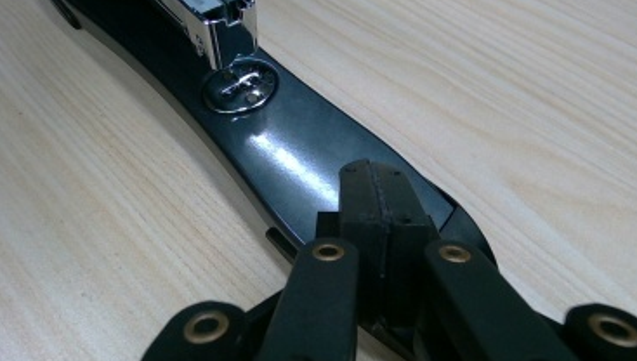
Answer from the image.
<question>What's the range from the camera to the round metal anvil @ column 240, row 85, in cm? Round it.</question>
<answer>14</answer>
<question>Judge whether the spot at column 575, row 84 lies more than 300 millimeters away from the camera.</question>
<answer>no</answer>
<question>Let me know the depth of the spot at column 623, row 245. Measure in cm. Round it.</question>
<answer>13</answer>
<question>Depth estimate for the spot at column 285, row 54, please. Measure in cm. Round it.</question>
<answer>17</answer>
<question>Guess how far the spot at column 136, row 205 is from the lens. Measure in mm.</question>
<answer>128</answer>
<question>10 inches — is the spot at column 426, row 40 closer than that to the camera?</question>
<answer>yes</answer>
